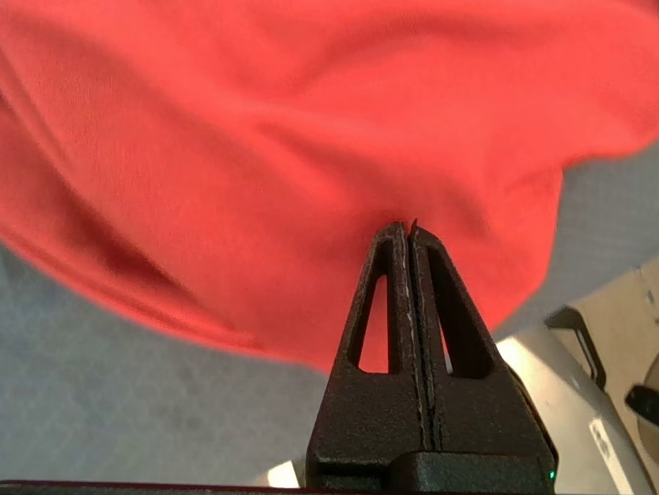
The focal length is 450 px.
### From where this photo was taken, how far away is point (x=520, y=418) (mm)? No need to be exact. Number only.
74

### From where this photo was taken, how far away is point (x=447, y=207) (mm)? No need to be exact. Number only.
139

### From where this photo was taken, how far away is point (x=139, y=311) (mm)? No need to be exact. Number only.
141

